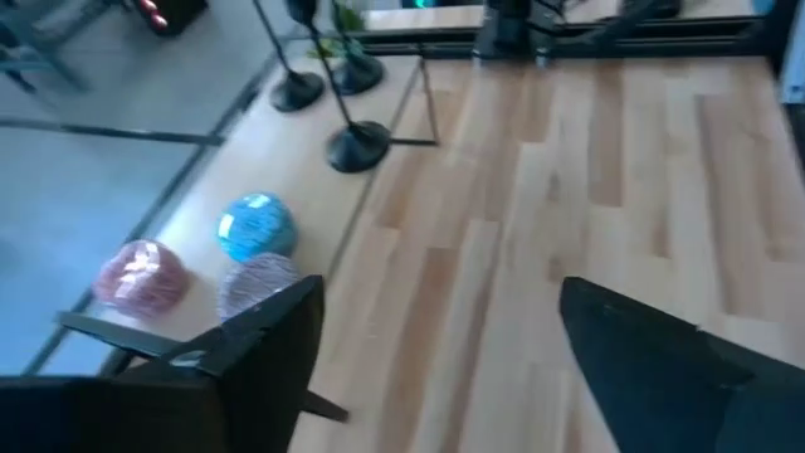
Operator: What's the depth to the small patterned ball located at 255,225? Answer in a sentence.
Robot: The depth is 0.330 metres.
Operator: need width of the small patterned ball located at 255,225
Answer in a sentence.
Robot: It measures about 0.060 metres.
